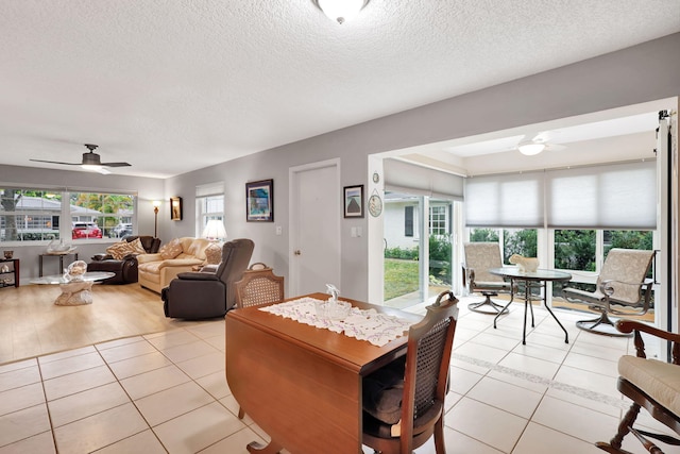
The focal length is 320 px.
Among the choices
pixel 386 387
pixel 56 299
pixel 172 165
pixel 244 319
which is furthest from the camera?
pixel 172 165

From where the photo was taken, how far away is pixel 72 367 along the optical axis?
2713mm

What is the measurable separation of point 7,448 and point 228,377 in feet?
3.93

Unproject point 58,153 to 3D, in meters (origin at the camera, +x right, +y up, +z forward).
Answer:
(-4.53, 1.18, 5.10)

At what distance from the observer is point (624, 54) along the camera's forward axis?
2.09m

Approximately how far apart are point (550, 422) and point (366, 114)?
9.64ft

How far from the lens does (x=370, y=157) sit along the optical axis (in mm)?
3498

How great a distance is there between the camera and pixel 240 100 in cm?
296

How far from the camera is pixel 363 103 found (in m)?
3.01

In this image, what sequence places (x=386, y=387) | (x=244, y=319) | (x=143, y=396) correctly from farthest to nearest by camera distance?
(x=143, y=396), (x=244, y=319), (x=386, y=387)

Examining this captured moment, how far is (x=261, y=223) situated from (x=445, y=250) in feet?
10.2

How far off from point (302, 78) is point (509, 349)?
321 cm

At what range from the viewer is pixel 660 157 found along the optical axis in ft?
8.43

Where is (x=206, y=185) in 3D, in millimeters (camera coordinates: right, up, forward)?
(-2639, 820, 6258)

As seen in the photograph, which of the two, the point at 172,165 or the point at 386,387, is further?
the point at 172,165

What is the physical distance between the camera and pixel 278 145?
459 cm

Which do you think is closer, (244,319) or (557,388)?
(244,319)

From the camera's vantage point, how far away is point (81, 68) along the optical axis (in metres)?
2.32

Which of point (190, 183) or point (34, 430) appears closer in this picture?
point (34, 430)

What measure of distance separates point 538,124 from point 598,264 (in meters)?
3.15

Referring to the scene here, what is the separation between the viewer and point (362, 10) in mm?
1683

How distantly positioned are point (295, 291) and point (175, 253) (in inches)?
123

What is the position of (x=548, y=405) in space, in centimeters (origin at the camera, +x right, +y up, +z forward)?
(145, -124, 219)
